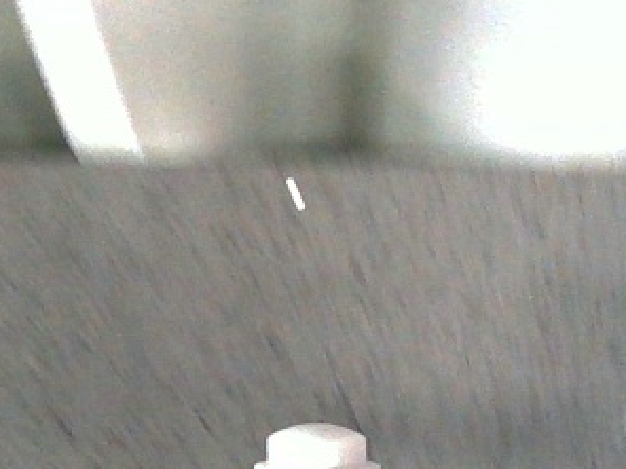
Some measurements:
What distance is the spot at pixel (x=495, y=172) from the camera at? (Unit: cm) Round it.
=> 27 cm
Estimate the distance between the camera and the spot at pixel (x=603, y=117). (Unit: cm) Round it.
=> 26 cm
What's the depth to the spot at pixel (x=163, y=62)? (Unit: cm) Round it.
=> 24 cm
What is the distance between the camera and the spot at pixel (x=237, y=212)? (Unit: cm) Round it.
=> 26 cm
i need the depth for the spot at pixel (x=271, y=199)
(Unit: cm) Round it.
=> 26 cm
